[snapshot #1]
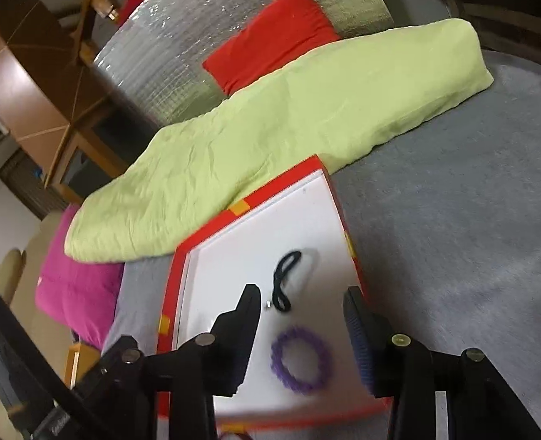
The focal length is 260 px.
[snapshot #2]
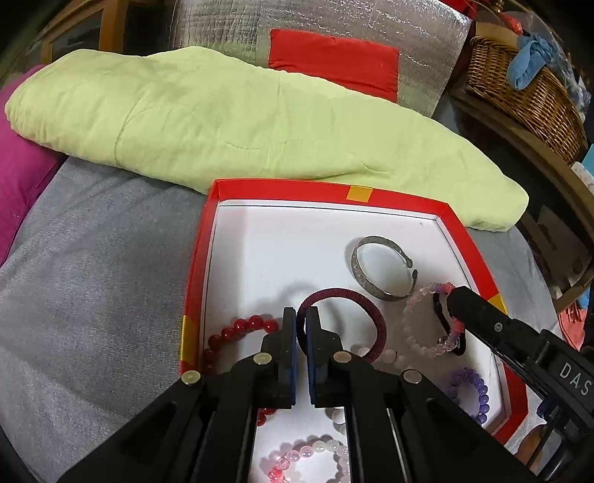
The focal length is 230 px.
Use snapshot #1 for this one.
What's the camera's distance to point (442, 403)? Around 10.5 cm.
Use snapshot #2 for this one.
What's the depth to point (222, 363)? Around 12.0 cm.
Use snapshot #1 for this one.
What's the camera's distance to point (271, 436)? Around 15.9 cm.
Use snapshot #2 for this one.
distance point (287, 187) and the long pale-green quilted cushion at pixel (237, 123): Around 8.1 cm.
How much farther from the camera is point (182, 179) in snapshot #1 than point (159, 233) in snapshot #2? 24.6 cm.
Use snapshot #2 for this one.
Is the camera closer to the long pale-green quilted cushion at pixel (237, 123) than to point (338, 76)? Yes.
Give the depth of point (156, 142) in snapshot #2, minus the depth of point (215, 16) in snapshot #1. -46.9 cm.
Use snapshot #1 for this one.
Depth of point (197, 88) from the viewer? Around 83.9 cm.
